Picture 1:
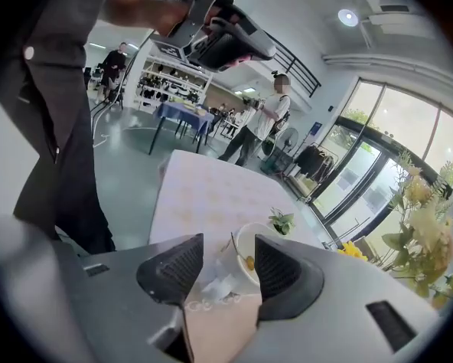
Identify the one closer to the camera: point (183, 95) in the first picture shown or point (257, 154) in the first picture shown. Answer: Point (183, 95) in the first picture shown
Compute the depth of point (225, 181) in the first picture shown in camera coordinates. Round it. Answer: Approx. 0.4 m
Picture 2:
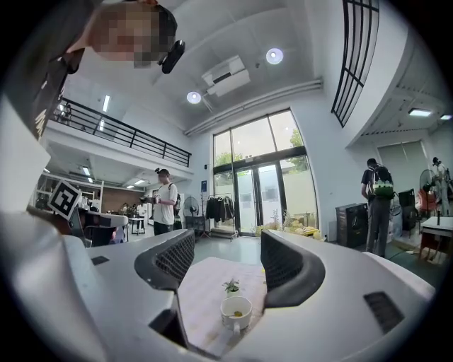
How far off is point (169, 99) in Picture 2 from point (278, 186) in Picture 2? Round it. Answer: Approx. 5.6 m
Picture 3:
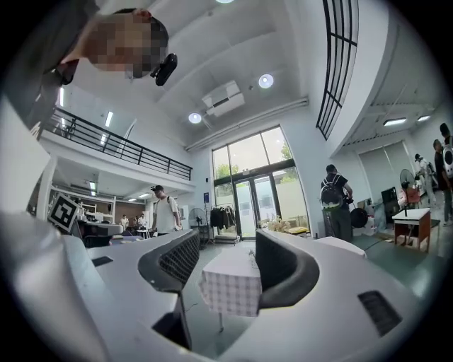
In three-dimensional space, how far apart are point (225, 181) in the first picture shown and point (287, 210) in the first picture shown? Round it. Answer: Approx. 0.3 m
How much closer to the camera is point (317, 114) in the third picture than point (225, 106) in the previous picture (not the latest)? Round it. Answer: 1.4 m
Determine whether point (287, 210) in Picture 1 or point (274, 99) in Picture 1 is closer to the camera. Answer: Point (287, 210) in Picture 1
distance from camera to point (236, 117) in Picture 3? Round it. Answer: Approx. 4.5 m
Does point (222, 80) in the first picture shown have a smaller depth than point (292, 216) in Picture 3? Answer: No
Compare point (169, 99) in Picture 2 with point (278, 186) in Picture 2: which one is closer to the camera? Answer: Point (278, 186) in Picture 2
